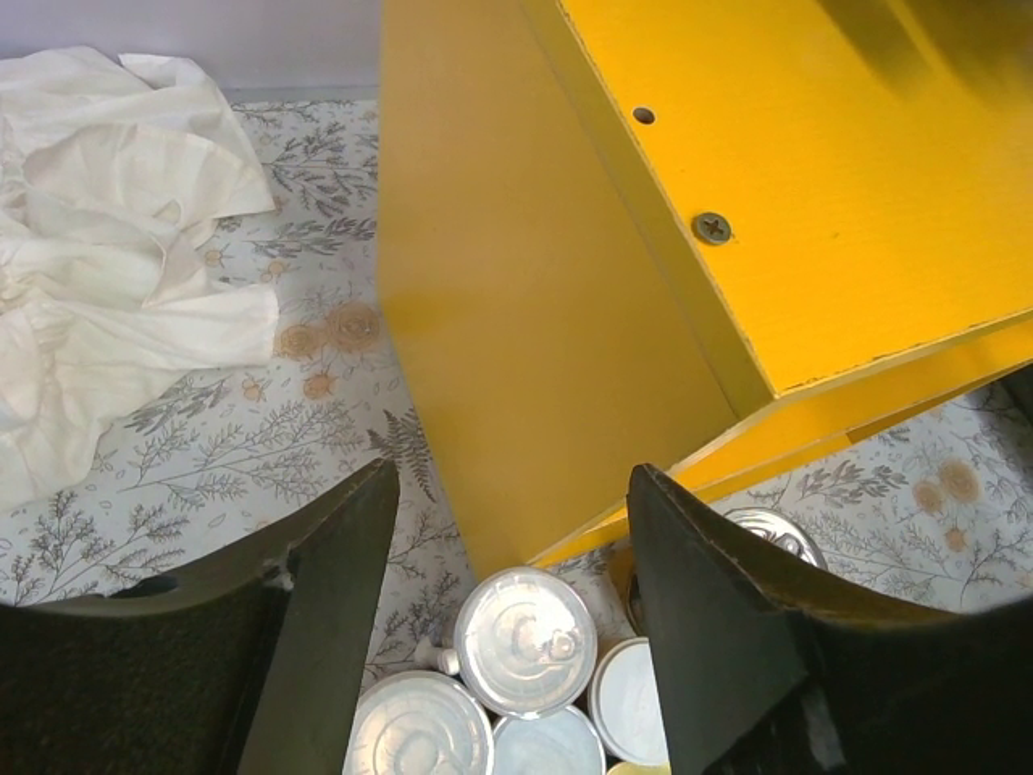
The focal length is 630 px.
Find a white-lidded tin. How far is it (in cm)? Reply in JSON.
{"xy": [525, 646], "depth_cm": 28.6}
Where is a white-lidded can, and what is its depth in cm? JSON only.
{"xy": [622, 693], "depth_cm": 35.0}
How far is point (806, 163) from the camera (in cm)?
14.1
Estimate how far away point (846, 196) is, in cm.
14.0
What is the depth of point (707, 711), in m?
0.085
